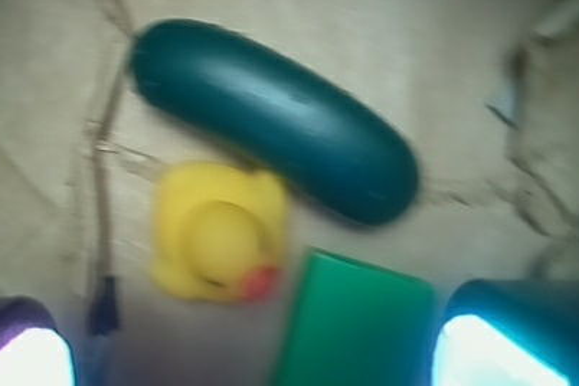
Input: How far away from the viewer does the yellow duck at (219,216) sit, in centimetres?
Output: Approximately 9.9 centimetres.
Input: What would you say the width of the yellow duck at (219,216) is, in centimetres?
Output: Approximately 2.9 centimetres.
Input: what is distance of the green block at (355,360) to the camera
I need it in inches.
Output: Approximately 4.1 inches.
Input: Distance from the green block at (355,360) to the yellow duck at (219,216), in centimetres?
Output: Approximately 4.5 centimetres.
